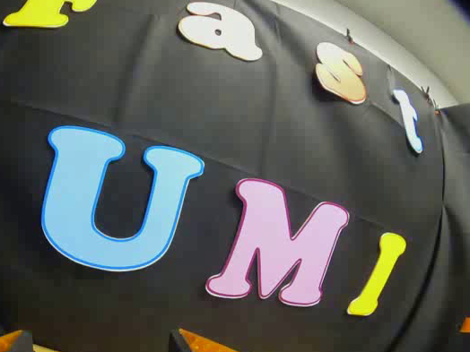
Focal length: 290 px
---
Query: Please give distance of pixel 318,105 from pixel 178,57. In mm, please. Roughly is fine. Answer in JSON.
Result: {"answer_mm": 422}
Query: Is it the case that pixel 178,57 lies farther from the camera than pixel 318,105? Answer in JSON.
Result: {"answer": false}
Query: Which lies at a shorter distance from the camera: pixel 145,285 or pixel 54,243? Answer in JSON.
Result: {"answer": "pixel 54,243"}
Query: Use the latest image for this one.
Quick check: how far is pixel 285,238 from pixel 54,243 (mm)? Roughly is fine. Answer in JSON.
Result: {"answer_mm": 536}
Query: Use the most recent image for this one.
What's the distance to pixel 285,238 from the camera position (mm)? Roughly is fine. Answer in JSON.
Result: {"answer_mm": 695}
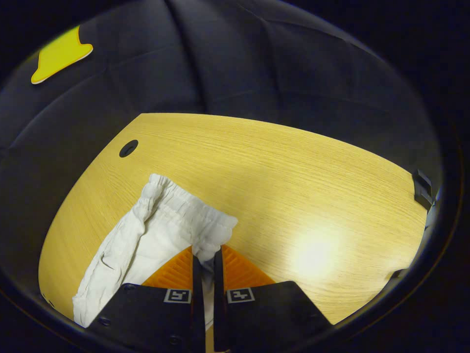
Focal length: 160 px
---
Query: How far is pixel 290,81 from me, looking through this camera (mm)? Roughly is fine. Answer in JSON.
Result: {"answer_mm": 415}
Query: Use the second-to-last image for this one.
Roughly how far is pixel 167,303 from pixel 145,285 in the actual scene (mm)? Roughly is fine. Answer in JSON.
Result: {"answer_mm": 76}
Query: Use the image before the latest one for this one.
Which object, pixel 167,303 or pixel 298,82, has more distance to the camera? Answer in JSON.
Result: {"answer": "pixel 298,82"}
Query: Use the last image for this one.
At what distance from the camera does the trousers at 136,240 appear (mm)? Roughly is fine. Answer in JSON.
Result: {"answer_mm": 134}
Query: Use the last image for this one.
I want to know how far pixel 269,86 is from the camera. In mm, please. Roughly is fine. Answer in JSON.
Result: {"answer_mm": 453}
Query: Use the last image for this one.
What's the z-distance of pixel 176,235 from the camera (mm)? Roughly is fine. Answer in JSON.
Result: {"answer_mm": 135}
